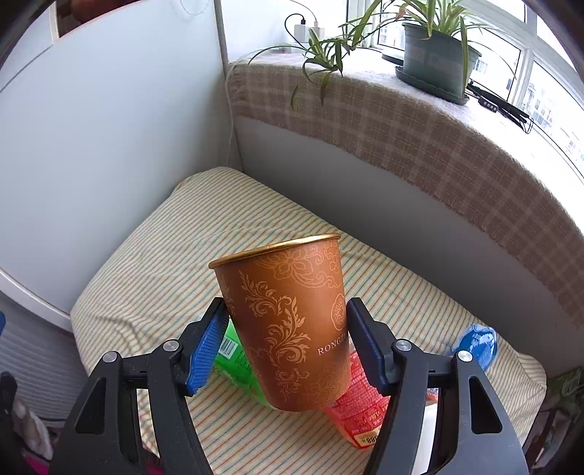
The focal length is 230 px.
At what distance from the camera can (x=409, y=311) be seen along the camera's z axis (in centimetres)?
25.5

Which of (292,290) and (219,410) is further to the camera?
(219,410)

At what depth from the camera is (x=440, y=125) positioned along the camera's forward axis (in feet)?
0.69

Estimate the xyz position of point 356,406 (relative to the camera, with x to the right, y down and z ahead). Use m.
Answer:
(0.054, 0.130, 0.139)

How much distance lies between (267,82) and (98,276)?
461 mm

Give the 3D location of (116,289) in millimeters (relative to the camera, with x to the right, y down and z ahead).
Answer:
(-272, 73, 276)

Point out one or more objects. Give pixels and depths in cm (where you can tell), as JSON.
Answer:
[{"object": "potted plant", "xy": [438, 55]}, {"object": "brown paper cup", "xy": [292, 322], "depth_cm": 8.6}, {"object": "striped cushion", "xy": [153, 263], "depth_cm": 30.3}]

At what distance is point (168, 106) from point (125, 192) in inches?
7.36

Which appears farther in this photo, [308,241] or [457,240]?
[457,240]

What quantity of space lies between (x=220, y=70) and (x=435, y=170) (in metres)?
0.45

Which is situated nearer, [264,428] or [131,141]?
[264,428]

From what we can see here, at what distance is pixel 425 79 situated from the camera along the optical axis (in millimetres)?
239

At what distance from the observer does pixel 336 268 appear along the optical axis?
0.10 meters

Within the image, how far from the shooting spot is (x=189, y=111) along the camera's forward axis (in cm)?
36.9

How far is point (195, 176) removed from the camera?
1.384 feet

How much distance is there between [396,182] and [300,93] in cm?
21.4

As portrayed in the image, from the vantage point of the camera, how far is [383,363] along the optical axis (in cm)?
6.6

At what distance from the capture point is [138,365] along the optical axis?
0.06 m
